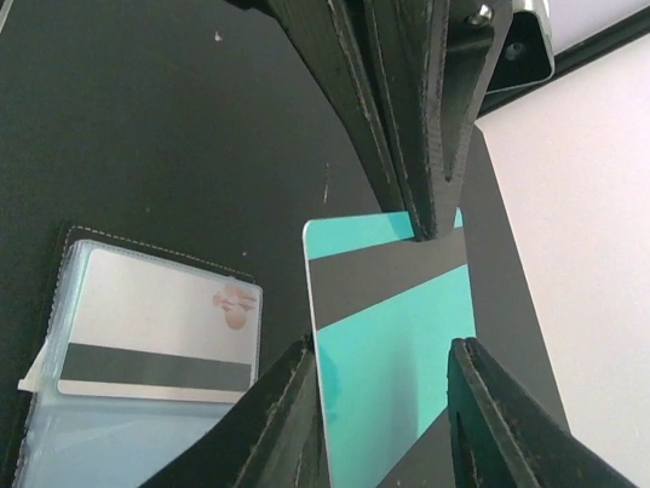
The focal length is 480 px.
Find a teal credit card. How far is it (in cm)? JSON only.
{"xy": [390, 294], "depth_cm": 10.7}
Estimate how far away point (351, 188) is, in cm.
40.1
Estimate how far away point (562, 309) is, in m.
0.707
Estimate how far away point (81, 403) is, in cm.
16.5
